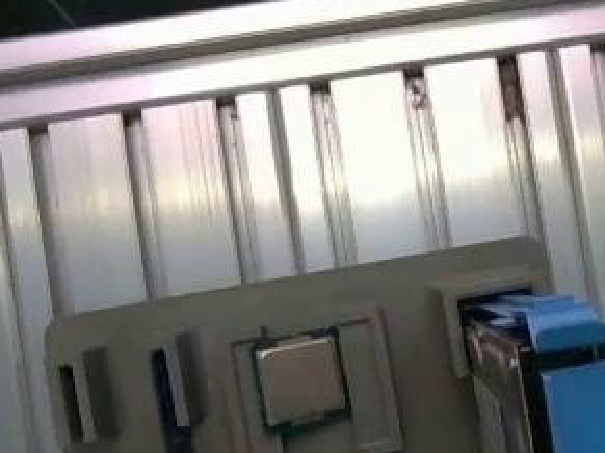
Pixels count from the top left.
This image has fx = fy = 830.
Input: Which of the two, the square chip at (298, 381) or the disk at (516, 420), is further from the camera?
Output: The square chip.
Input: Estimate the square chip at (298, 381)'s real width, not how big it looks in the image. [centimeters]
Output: Approximately 3.1 cm.
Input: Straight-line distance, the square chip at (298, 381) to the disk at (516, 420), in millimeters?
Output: Approximately 139 mm.
